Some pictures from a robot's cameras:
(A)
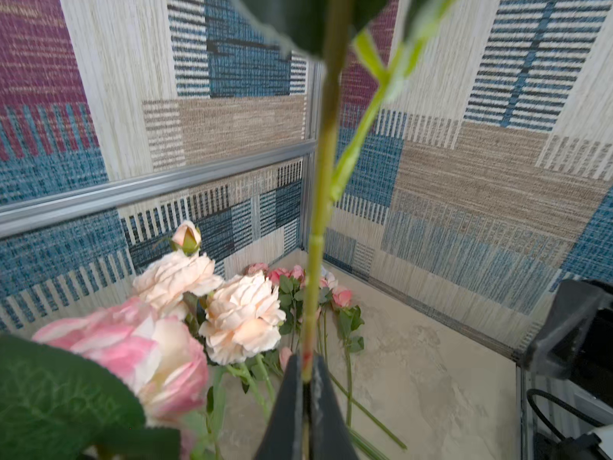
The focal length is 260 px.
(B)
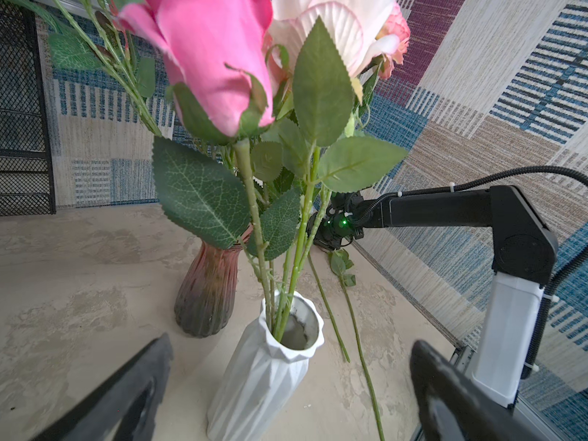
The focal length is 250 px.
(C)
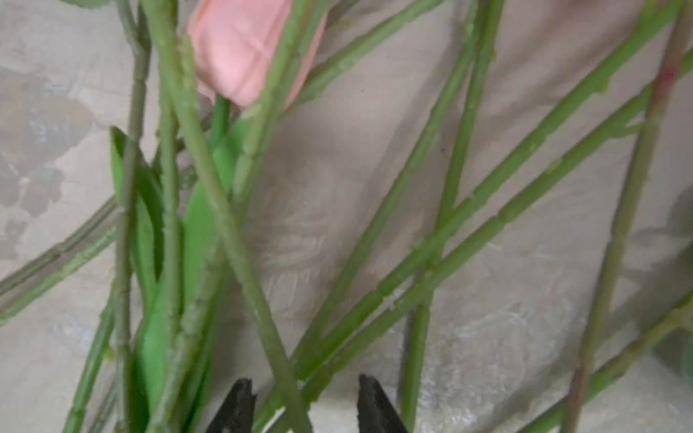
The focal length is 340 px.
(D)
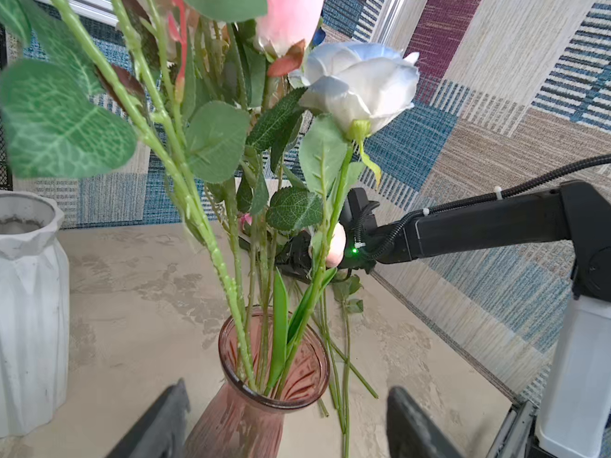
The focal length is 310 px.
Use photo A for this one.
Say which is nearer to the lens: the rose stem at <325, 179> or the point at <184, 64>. rose stem at <325, 179>
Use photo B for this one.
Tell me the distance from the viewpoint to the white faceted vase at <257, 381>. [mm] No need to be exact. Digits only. 251
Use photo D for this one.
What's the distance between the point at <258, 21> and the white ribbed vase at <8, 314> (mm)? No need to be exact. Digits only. 288
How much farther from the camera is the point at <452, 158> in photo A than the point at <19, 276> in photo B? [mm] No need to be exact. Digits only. 213
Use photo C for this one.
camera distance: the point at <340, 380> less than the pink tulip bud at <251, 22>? No.
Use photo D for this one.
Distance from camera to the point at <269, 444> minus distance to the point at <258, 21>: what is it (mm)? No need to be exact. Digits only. 128
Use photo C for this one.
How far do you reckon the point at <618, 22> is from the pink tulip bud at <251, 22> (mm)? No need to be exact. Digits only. 143
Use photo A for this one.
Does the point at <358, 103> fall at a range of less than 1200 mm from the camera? Yes.
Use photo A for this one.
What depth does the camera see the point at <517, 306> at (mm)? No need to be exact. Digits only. 651
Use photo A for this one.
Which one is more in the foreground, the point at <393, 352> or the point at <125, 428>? point at <125, 428>
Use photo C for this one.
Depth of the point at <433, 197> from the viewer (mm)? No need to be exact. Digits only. 133
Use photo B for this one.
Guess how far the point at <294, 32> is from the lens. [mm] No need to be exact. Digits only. 130
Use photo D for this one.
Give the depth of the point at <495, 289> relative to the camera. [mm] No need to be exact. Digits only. 738
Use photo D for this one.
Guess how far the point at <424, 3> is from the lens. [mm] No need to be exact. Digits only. 799
